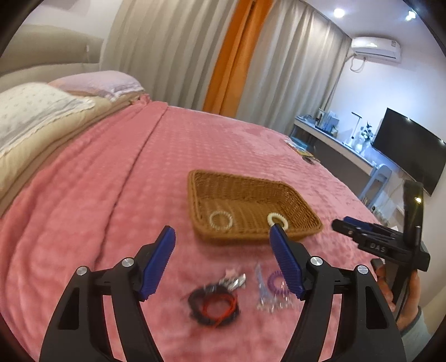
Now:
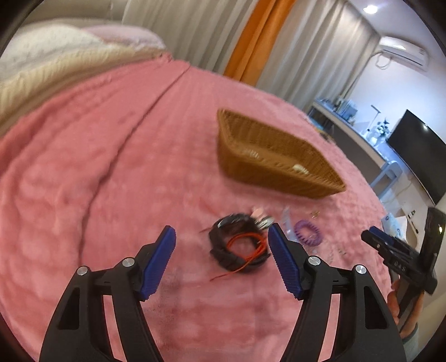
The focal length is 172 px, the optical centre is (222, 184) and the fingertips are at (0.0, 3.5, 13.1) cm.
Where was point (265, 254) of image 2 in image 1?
[236, 311]
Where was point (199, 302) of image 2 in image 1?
[185, 351]
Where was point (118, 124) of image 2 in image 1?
[101, 200]
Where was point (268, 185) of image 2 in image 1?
[241, 243]
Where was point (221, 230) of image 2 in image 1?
[197, 297]
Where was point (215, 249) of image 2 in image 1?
[194, 311]
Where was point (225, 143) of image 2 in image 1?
[193, 219]
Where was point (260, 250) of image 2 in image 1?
[231, 309]
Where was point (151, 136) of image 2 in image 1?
[131, 210]
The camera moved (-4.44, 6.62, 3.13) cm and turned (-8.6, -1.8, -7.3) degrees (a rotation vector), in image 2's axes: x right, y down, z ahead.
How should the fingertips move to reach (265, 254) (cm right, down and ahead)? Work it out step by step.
Match in image 1: (236, 311)
Lens distortion: too large to triangulate
Estimated depth ≈ 17.8 cm
Right of the camera ≈ 4.9 cm
Down from the camera ≈ 7.8 cm
From the fingertips = (right, down, depth) - fingertips = (4.9, 7.8, 17.8) - (0.0, 3.5, 13.1) = (4.9, 4.3, 4.7) cm
Would closing now pinch that exact spot? no
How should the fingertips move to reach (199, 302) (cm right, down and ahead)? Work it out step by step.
Match in image 1: (185, 351)
Lens distortion: too large to triangulate
Estimated depth ≈ 12.9 cm
Right of the camera ≈ -2.1 cm
Down from the camera ≈ 10.8 cm
From the fingertips = (right, down, depth) - fingertips = (-2.1, 10.8, 12.9) - (0.0, 3.5, 13.1) = (-2.1, 7.3, -0.2) cm
Would closing now pinch that exact spot? no
